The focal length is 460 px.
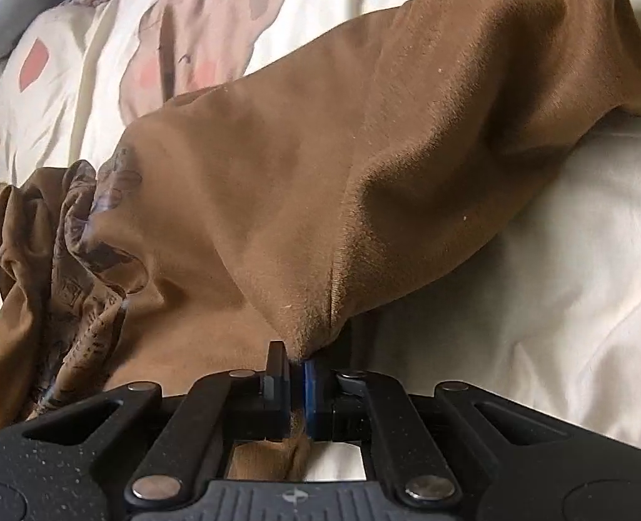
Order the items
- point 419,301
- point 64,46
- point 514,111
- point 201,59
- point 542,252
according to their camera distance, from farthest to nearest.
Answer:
point 64,46, point 201,59, point 419,301, point 542,252, point 514,111

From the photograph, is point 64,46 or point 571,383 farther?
point 64,46

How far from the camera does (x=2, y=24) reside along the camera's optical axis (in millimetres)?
512

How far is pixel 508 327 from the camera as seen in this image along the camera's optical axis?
175 millimetres

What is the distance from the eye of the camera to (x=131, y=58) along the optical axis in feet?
1.351

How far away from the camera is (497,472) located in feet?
0.194

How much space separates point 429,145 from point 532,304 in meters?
0.084

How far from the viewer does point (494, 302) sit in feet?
0.592

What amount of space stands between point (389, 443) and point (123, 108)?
0.419 meters

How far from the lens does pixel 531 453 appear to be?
2.45 inches

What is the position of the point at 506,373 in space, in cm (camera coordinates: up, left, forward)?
(-4.6, -7.5, 17.1)

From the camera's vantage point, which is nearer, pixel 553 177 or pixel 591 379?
pixel 591 379

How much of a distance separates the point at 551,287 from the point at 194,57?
318 mm

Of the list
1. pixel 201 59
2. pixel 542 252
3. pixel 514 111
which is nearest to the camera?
pixel 514 111

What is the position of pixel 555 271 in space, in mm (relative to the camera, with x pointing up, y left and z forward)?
(-5, -94, 169)

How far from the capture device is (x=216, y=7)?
0.348 metres

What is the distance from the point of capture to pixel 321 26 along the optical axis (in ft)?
0.887

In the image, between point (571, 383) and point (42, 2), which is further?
point (42, 2)

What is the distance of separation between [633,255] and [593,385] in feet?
0.171

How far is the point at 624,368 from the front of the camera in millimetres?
143

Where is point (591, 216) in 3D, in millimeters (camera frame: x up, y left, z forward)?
(16, -110, 163)

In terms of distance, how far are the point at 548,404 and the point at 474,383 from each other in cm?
3.3

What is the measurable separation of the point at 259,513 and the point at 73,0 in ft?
2.401
